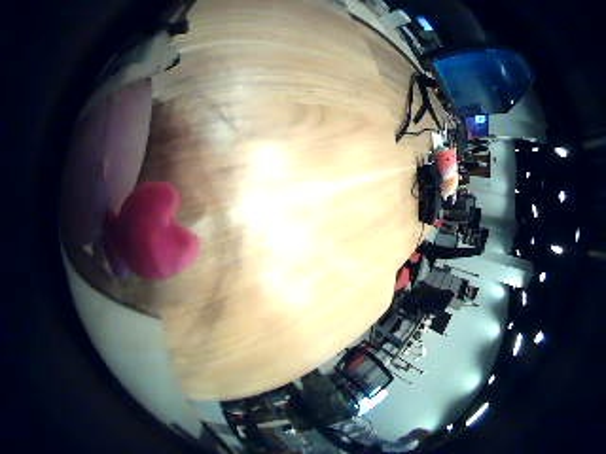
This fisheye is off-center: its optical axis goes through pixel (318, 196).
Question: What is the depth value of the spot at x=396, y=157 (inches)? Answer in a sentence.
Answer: The spot at x=396, y=157 is at a depth of 7.9in.

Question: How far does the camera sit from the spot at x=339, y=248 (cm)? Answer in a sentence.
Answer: Seen from the camera, the spot at x=339, y=248 lies at a depth of 15.4cm.

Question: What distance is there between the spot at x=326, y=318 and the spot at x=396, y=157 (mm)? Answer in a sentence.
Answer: The actual distance between the spot at x=326, y=318 and the spot at x=396, y=157 is close to 262mm.

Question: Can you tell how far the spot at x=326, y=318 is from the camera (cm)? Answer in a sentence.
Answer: The distance between the lens and the spot at x=326, y=318 is 16.3cm.

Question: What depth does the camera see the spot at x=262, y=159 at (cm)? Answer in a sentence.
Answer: The spot at x=262, y=159 sits 9.9cm from the camera.

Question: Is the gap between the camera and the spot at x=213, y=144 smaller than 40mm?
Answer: No.

